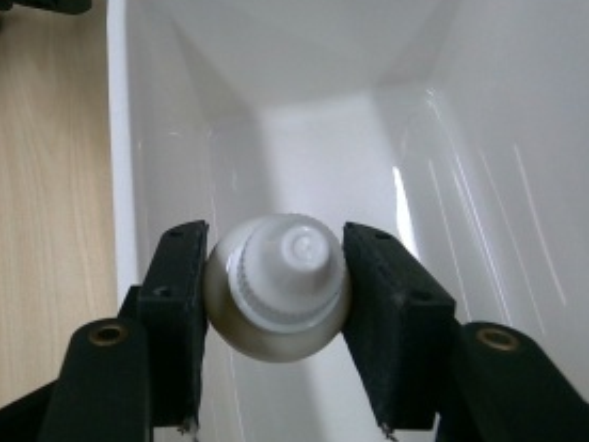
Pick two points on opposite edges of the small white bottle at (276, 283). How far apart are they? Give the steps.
Real span ≈ 2.9 cm
Edges: (276, 214), (276, 361)
Apparent span = 361 − 214 = 147 px
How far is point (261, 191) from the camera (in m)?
0.284
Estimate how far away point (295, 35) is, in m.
0.237
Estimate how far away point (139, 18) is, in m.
0.195
